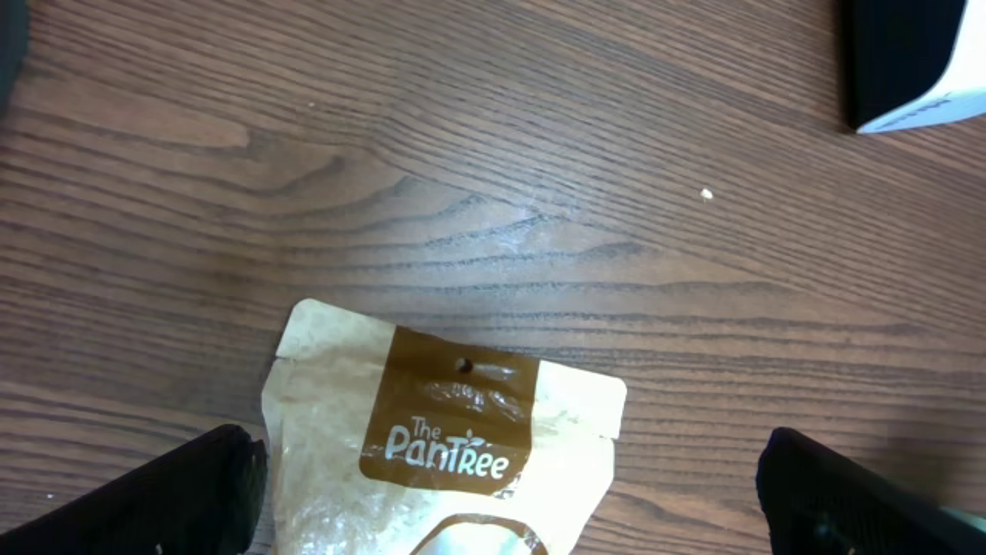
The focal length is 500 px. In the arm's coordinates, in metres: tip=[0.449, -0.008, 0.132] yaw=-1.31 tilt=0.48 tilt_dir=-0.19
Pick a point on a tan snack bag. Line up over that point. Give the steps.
Tan snack bag: pixel (442, 438)
Where the gripper would land: (426, 345)
Error right in the picture ≈ 0.005 m
Error up in the picture ≈ -0.035 m
Picture right, in the arm's axes = (cos(yaw), sin(yaw)) = (cos(-1.31), sin(-1.31)) = (0.258, -0.966)
Picture up, in the arm's axes = (-sin(yaw), cos(yaw)) = (0.966, 0.258)
Move = error right × picture right + error up × picture up = 0.005 × (0.258, -0.966) + (-0.035) × (0.966, 0.258) = (-0.033, -0.014) m
Target = tip + move = (0.449, -0.008) + (-0.033, -0.014) = (0.416, -0.022) m
Distance to move = √((-0.033)² + (-0.014)²) = 0.036 m
Lined up already (within 0.02 m)? 0.036 ≥ 0.02, so no
